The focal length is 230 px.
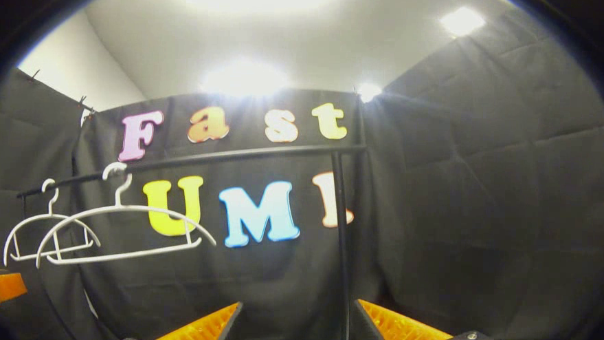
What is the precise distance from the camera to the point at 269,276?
838 mm

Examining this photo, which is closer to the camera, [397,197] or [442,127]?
[442,127]

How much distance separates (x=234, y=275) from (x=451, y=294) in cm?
90.0

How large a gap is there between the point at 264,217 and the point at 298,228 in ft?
0.54

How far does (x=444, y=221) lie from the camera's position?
0.70 m

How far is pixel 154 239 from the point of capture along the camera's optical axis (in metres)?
0.83

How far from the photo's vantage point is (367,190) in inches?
44.80

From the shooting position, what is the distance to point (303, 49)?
2.36m

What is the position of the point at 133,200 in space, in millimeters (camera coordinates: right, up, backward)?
(-873, -134, -888)

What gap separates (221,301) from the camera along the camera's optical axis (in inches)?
29.10

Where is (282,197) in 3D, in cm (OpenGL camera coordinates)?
(-9.0, -14.3, -102.0)

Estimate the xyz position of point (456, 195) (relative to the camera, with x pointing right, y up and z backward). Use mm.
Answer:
(579, -77, -672)

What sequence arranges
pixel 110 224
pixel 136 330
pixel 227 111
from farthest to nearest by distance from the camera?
1. pixel 227 111
2. pixel 110 224
3. pixel 136 330

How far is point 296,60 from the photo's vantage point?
257.1cm

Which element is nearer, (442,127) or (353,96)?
(442,127)

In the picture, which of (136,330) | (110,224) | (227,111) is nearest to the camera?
(136,330)

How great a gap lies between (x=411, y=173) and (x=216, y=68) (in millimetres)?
2691

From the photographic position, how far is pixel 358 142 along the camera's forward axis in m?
1.27

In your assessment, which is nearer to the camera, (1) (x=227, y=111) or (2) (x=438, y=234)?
(2) (x=438, y=234)

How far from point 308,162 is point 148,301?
113.1 cm

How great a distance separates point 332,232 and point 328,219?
2.81 inches

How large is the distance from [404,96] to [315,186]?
2.378ft

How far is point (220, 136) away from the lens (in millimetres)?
1126
